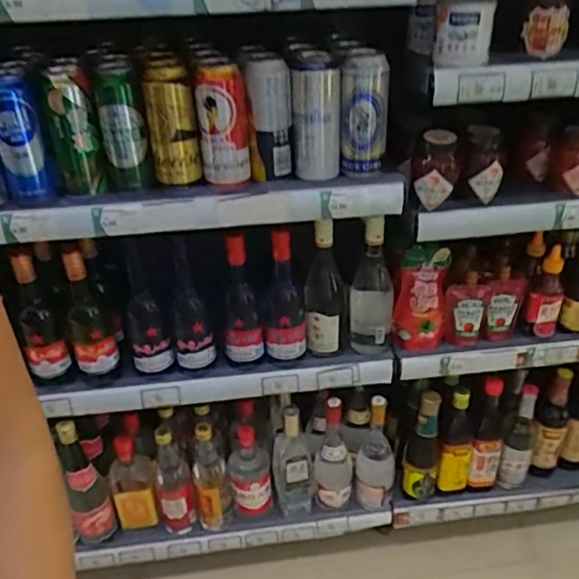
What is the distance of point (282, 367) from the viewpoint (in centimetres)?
98.1

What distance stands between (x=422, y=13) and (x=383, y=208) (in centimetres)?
27.8

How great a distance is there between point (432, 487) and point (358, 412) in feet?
0.69

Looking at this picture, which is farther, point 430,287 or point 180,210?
point 430,287

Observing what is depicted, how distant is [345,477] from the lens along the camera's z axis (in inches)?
43.00

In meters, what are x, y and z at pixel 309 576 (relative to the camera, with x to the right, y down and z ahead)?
(0.041, 0.586, 1.170)

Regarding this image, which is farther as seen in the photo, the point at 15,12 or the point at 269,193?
the point at 269,193

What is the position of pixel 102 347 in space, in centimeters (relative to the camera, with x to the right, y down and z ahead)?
(-30.4, 9.4, 92.9)

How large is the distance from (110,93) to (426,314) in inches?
23.77

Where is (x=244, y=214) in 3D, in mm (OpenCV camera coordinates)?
(-61, -103, 787)

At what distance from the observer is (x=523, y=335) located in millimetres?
1038

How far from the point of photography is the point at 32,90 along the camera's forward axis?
72.5 cm

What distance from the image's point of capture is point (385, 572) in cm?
115.5

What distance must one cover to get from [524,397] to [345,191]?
1.881ft

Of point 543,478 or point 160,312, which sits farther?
point 543,478

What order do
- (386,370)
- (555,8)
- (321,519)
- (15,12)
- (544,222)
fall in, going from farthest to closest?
(321,519) → (386,370) → (544,222) → (555,8) → (15,12)

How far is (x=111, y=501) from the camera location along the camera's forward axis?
1.07 meters

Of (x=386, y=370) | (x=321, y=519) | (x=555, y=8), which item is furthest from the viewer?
(x=321, y=519)

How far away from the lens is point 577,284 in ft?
3.27

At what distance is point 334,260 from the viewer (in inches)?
36.91

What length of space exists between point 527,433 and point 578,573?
295 millimetres

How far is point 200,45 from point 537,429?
0.91 meters

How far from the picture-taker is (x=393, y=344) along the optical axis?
1.02 metres
